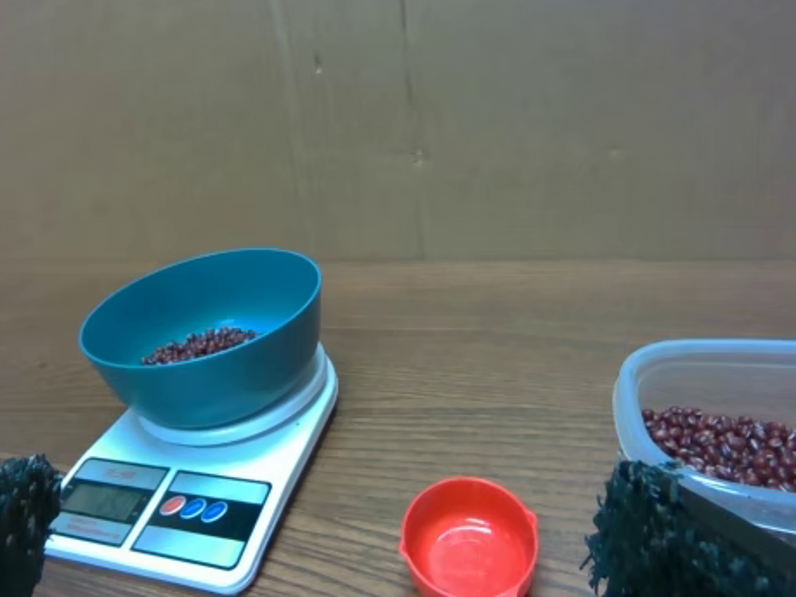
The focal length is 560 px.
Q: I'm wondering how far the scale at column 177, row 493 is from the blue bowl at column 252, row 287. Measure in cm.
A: 17.9
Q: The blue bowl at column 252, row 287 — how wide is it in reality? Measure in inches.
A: 5.4
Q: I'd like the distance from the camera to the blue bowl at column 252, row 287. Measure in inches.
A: 18.3
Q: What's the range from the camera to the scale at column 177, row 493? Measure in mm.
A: 340
